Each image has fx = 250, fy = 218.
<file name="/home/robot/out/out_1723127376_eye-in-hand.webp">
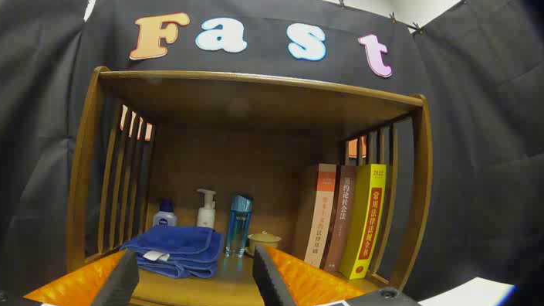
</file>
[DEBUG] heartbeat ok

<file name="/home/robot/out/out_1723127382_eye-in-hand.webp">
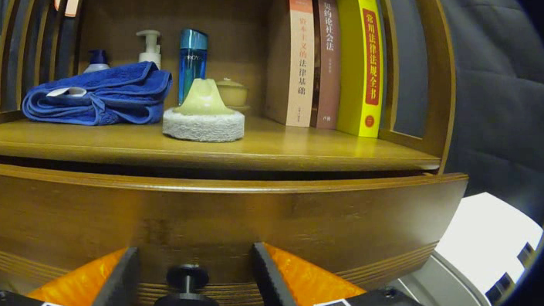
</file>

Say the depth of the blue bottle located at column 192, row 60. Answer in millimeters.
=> around 415 mm
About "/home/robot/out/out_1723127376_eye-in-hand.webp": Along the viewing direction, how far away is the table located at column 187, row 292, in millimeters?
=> around 342 mm
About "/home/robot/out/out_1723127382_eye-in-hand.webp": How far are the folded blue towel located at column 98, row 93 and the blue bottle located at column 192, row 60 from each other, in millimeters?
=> around 224 mm
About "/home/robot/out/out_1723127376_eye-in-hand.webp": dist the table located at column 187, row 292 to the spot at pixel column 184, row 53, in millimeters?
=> around 1053 mm
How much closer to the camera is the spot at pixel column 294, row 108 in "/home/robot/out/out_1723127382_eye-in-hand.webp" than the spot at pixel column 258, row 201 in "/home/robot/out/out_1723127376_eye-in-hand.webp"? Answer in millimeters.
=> 295 mm
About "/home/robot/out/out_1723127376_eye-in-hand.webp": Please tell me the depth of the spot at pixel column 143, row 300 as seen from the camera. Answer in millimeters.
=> around 281 mm
